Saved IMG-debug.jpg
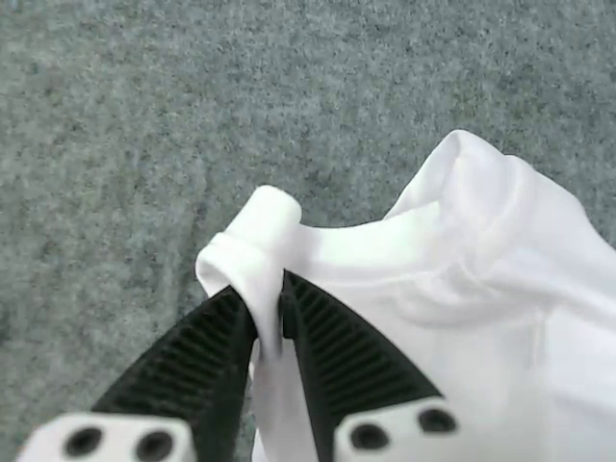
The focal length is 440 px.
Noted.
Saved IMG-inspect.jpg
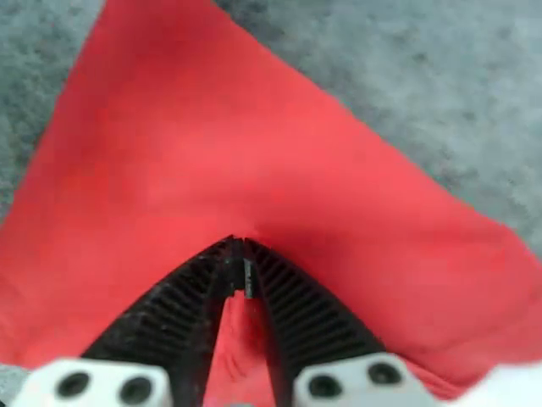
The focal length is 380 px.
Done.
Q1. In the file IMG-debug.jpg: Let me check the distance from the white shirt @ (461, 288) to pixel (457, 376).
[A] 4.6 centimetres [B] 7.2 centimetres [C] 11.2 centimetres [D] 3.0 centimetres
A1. D

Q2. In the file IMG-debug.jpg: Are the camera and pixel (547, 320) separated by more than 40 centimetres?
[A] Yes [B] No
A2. B

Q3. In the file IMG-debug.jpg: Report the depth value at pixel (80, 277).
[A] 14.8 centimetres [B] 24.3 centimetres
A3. A

